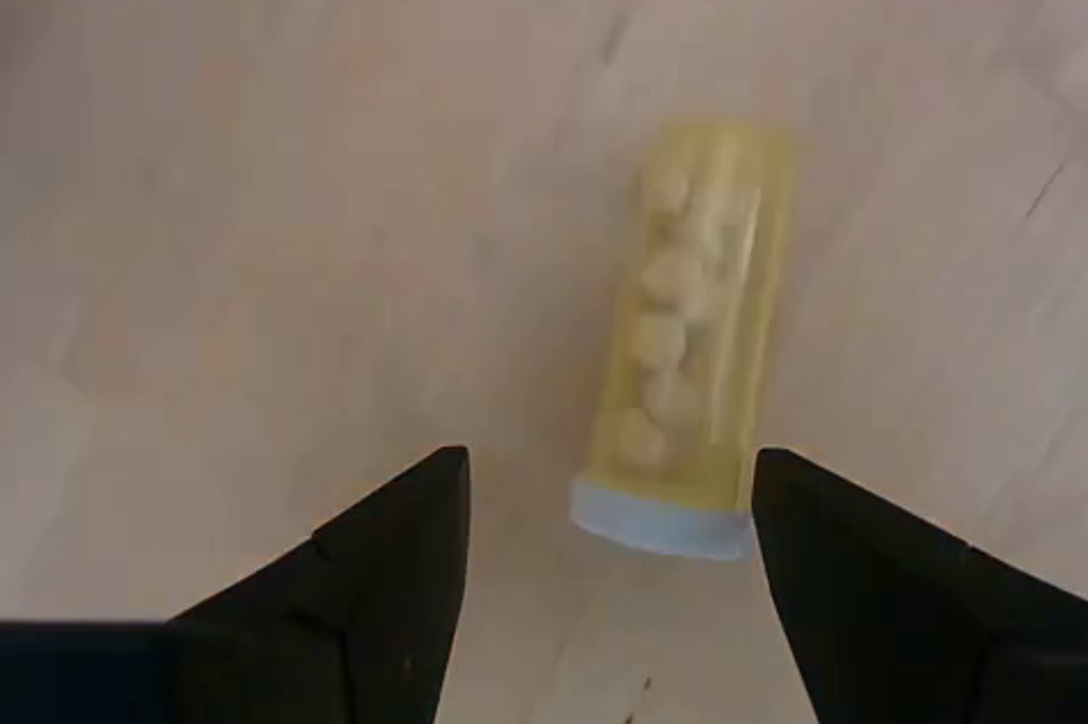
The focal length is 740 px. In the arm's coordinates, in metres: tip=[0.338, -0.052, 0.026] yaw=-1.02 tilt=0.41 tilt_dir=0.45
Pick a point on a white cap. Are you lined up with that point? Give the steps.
White cap: at (660, 518)
Spot straight below the gripper: (602, 476)
Gap right in the image ≈ 0.008 m
Gap up in the image ≈ -0.006 m
Image right, in the arm's axes = (cos(yaw), sin(yaw)) = (cos(-1.02), sin(-1.02)) = (0.523, -0.852)
Image up, in the arm's axes = (-sin(yaw), cos(yaw)) = (0.852, 0.523)
Move = gap right · image right + gap up · image up = 0.008 · (0.523, -0.852) + (-0.006) · (0.852, 0.523) = (-0.001, -0.010) m
Target = tip + move = (0.338, -0.052) + (-0.001, -0.010) = (0.337, -0.062) m
Length of the move = √((-0.001)² + (-0.010)²) = 0.010 m
Lined up (within 0.02 m)? 0.010 < 0.02, so yes
